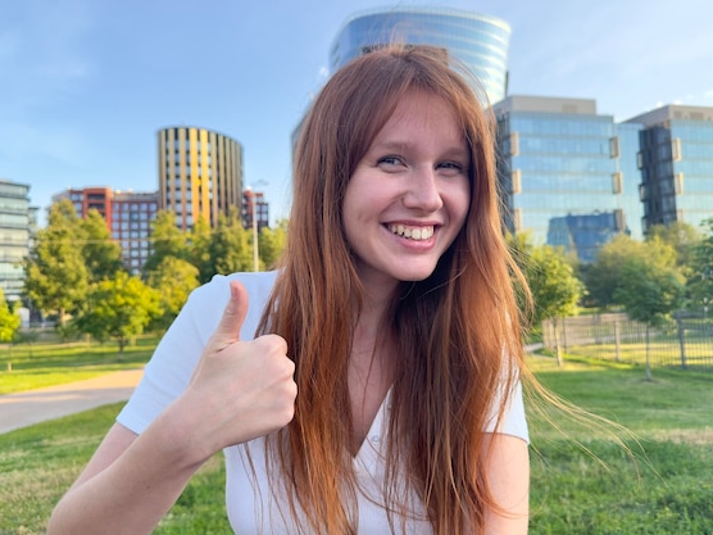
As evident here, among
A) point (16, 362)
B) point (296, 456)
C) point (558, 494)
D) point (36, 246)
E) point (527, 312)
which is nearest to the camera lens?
point (296, 456)

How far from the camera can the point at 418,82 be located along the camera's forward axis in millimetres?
1050

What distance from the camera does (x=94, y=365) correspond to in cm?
1699

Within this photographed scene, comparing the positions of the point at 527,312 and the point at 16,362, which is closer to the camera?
the point at 527,312

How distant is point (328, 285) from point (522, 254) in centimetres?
75

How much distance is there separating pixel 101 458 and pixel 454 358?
78cm

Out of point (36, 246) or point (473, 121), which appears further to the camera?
point (36, 246)

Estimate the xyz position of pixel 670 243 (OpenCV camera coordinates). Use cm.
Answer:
(1924, -150, 3151)

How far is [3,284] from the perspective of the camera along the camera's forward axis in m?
36.6

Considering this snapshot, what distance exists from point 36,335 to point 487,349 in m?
24.3

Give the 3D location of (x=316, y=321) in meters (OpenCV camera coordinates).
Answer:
(-0.08, 0.11, 1.04)

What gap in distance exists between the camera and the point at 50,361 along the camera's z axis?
59.5ft

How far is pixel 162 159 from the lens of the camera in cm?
6959

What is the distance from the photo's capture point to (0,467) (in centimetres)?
498

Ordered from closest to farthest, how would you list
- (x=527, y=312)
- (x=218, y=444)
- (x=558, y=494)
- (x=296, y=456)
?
(x=218, y=444)
(x=296, y=456)
(x=527, y=312)
(x=558, y=494)

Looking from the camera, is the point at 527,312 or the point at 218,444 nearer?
the point at 218,444

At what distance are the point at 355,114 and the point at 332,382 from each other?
56 cm

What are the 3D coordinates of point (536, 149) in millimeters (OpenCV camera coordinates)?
(17194, -11274, 48783)

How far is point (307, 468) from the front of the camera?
103 cm

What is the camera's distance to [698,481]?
10.3 feet

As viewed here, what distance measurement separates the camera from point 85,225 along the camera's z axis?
30.3 meters

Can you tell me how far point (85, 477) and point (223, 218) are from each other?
3449cm

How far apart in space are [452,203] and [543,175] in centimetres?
5220
